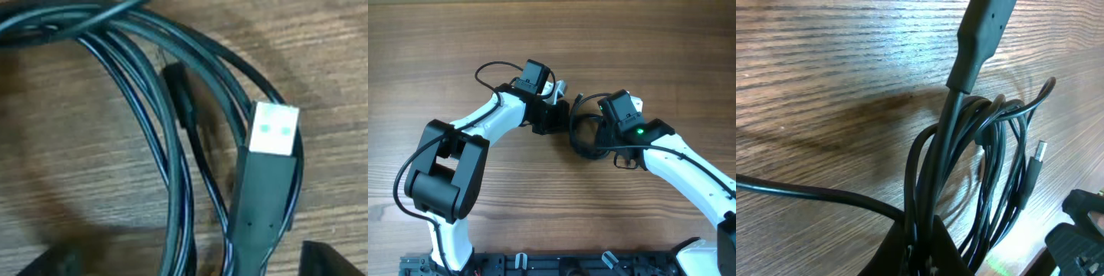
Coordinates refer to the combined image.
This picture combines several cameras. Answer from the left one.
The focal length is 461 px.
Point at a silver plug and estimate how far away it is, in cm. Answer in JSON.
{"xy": [273, 133], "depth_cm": 11.8}
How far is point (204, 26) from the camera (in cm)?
15.5
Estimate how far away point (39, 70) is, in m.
0.166
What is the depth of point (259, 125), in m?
0.118
